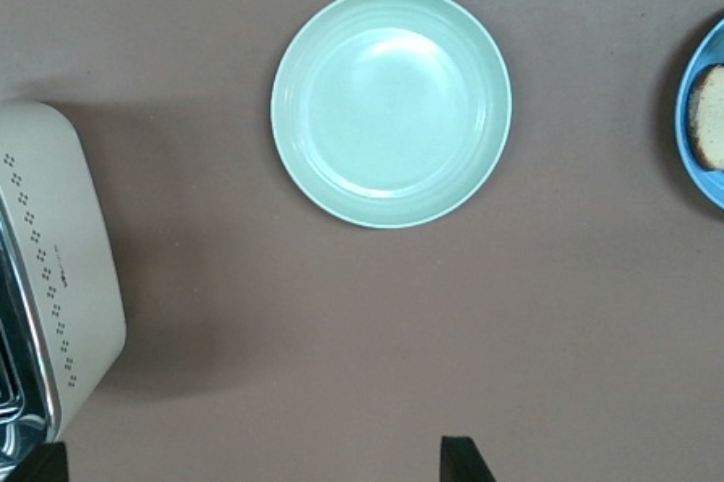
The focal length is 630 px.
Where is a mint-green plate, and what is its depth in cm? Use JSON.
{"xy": [293, 128], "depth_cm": 53.1}
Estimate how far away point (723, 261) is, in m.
0.565
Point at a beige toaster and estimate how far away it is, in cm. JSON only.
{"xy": [49, 241], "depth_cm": 43.1}
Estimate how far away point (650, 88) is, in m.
0.537
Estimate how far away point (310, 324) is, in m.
0.580
